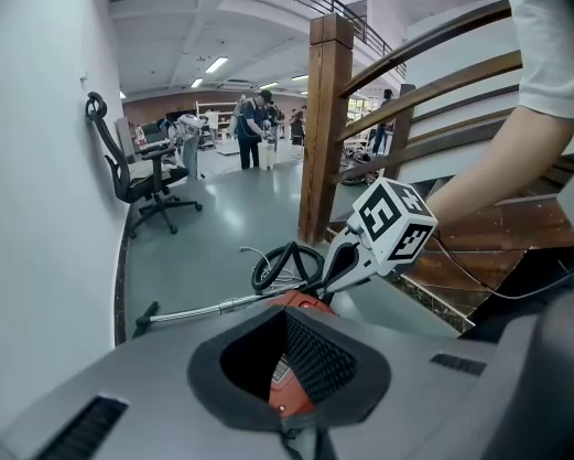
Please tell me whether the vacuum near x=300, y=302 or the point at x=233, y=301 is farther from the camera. The point at x=233, y=301
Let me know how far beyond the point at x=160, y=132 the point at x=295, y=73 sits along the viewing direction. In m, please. Around 0.784 metres
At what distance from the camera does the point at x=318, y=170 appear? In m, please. Around 0.856 metres
